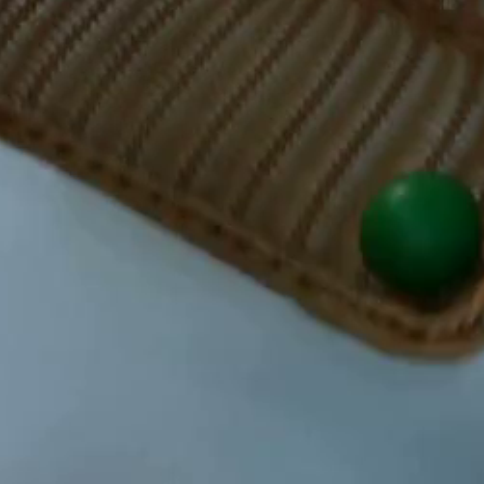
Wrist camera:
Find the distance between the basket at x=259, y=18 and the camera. About 23.5 inches.
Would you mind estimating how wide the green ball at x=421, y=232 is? About 2.1 inches.
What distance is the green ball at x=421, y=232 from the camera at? About 19.6 inches.
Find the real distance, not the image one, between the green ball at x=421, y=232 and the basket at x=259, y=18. About 6.6 inches.
